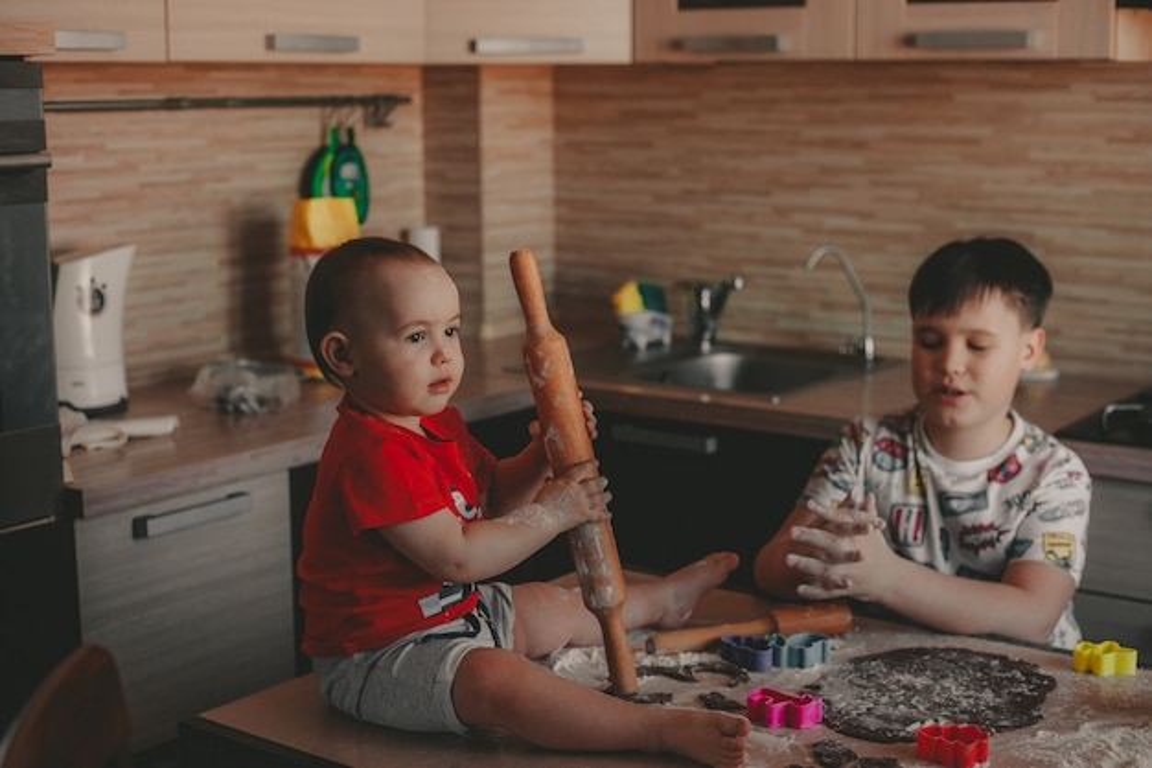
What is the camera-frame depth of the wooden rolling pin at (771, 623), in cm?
201.4
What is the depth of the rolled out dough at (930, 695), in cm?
182.3
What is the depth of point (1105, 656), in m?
1.876
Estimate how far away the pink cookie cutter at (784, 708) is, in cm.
173.0
